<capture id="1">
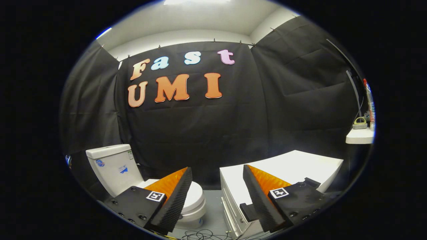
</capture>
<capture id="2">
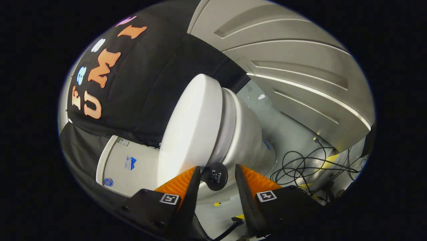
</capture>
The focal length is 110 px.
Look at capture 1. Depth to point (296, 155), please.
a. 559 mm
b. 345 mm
a
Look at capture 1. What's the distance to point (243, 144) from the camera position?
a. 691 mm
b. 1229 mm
b
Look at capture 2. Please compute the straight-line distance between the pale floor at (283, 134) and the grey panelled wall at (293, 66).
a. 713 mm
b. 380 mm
b
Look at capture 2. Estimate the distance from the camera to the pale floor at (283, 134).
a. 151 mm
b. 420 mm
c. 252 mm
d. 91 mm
b
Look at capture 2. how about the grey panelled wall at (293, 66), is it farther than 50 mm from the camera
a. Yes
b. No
a
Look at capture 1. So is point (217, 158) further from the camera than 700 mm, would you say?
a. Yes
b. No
a
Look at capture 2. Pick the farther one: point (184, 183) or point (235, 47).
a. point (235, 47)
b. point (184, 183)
a
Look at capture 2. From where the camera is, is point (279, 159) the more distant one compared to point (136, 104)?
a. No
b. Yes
a
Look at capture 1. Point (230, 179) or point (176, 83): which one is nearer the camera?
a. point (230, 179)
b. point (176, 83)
a
